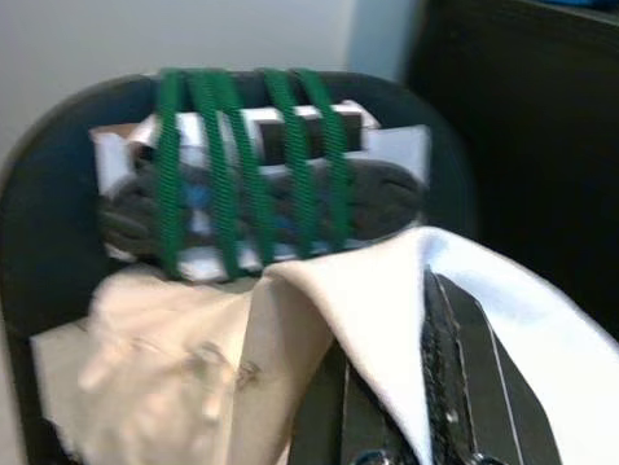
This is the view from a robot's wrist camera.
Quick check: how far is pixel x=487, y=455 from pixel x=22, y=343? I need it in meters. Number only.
0.459
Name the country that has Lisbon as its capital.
Lisbon is the capital of Portugal.
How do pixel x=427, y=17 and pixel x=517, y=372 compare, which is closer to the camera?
pixel x=517, y=372
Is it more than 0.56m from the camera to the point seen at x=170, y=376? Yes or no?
no
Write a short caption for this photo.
A gripper holds pale cloth in front of a dark chair back wrapped with green cords.
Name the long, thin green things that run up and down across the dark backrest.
Green cords or straps
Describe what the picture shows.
A dark gripper is close to a draped white and cream cloth, with green bands holding some grey and white items against a dark, rounded backrest behind it.
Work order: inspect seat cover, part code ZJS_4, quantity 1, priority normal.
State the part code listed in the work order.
ZJS_4
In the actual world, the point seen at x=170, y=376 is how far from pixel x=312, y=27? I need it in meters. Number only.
0.377
